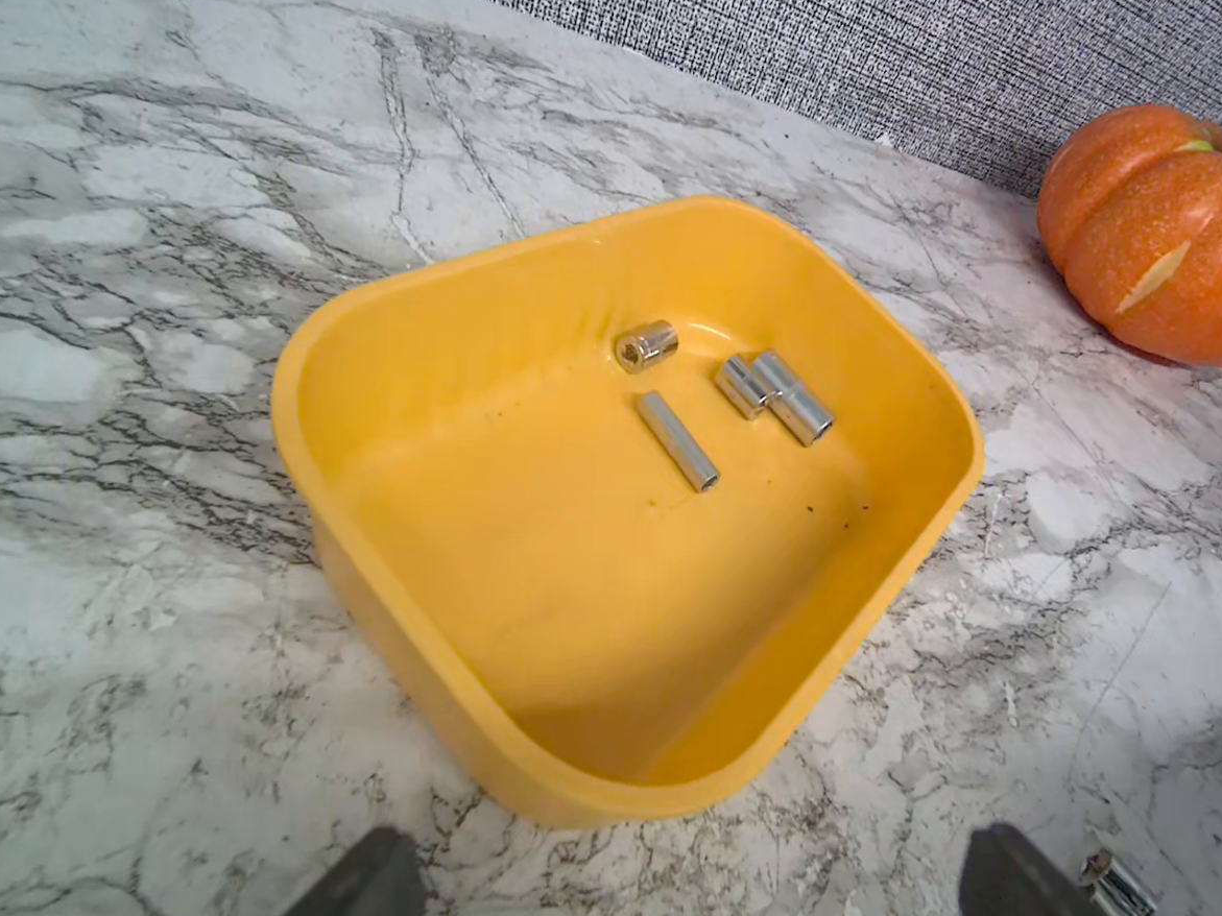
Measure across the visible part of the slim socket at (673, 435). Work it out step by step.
Physical size ≈ 4.5 cm
Edges: (643, 394), (711, 487)
Apparent size = √((711 - 643)² + (487 - 394)²) = 115 px
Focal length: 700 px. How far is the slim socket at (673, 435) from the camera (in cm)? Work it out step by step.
Depth = focal length · physical size / apparent size = 700 · 4.5 / 115 = 27.4 cm
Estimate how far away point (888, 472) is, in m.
0.307
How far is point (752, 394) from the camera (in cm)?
31.0
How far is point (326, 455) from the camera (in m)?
0.202
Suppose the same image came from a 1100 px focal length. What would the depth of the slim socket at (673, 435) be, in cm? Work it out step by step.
Depth = focal length · physical size / apparent size = 1100 · 4.5 / 115 = 43.0 cm
